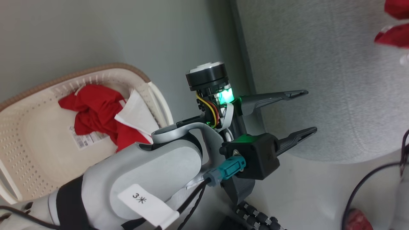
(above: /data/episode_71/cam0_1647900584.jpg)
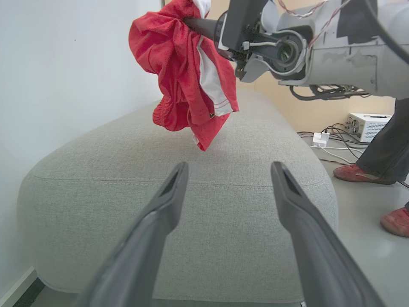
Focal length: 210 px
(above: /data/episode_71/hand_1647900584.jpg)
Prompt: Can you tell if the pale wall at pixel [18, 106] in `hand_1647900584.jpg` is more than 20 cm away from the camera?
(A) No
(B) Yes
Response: (B) Yes

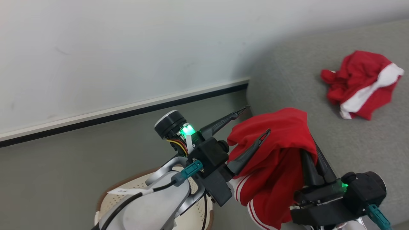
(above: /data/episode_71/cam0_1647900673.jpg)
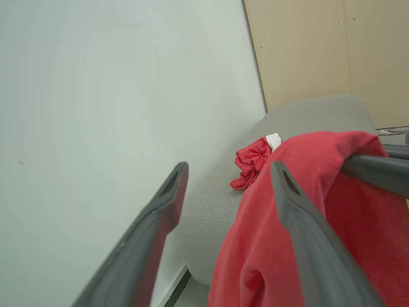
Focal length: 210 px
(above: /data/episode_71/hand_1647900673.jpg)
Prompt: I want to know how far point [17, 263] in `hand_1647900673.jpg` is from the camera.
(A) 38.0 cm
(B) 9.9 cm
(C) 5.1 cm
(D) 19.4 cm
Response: (A) 38.0 cm

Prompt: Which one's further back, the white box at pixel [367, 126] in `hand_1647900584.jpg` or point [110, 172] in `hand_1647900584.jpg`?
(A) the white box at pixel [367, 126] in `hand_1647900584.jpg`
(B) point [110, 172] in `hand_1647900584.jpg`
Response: (A) the white box at pixel [367, 126] in `hand_1647900584.jpg`

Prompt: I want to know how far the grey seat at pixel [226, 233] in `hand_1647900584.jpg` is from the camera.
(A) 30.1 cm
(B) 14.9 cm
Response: (A) 30.1 cm

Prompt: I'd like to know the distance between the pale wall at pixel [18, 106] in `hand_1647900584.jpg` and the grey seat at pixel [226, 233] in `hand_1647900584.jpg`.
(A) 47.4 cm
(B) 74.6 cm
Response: (A) 47.4 cm

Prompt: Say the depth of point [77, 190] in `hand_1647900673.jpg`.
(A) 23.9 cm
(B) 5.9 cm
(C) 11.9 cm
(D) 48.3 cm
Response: (D) 48.3 cm

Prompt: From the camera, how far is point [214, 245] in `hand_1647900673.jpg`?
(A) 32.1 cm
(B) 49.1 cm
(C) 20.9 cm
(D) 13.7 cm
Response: (B) 49.1 cm

